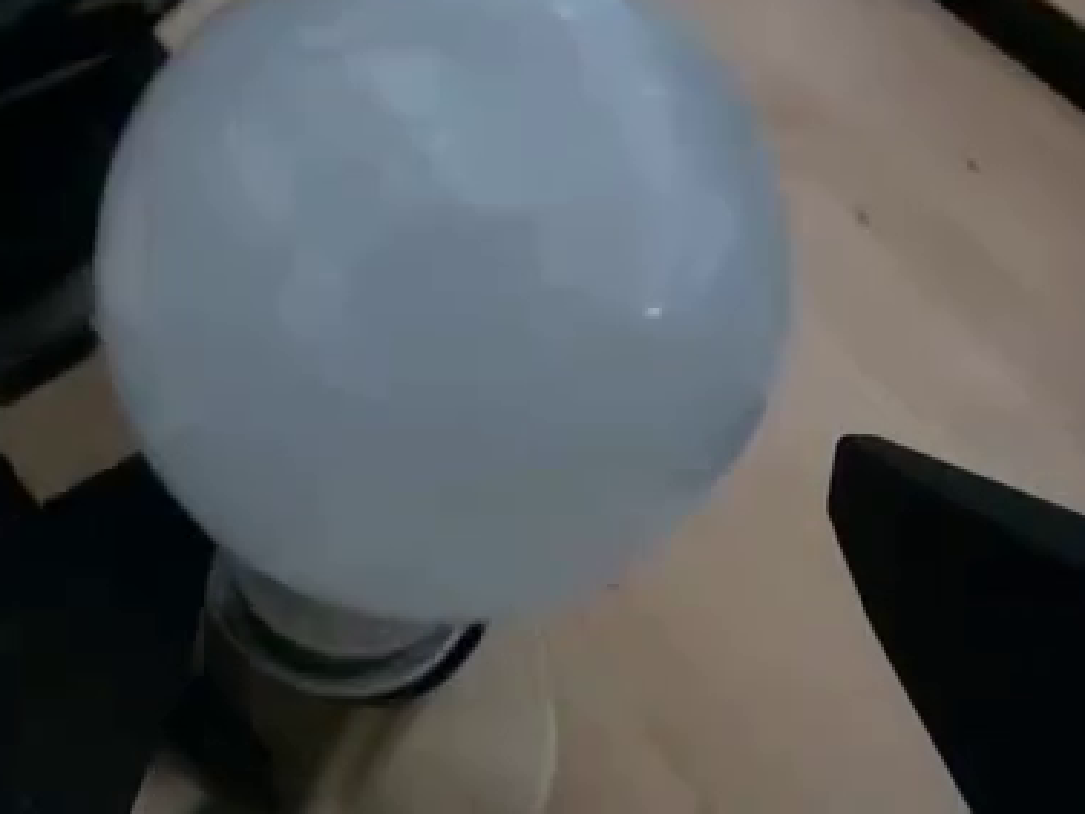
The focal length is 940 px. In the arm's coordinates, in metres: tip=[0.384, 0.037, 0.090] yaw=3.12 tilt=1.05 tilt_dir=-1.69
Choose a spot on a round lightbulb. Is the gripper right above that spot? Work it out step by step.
Round lightbulb: pixel (441, 268)
Going straight down, the gripper lands at: (531, 459)
Gap right in the image ≈ -0.018 m
Gap up in the image ≈ -0.011 m (as if seen from straight overhead; perspective puts the point's pixel above the landing spot)
Image right, in the arm's axes = (cos(yaw), sin(yaw)) = (cos(3.12), sin(3.12)) = (-1.000, 0.022)
Image up, in the arm's axes = (-sin(yaw), cos(yaw)) = (-0.022, -1.000)
Move = gap right × image right + gap up × image up = -0.018 × (-1.000, 0.022) + (-0.011) × (-0.022, -1.000) = (0.018, 0.011) m
Target = tip + move = (0.384, 0.037) + (0.018, 0.011) = (0.402, 0.048) m
Length of the move = √(0.018² + 0.011²) = 0.021 m
Lined up (within 0.02 m)? 0.021 ≥ 0.02, so no
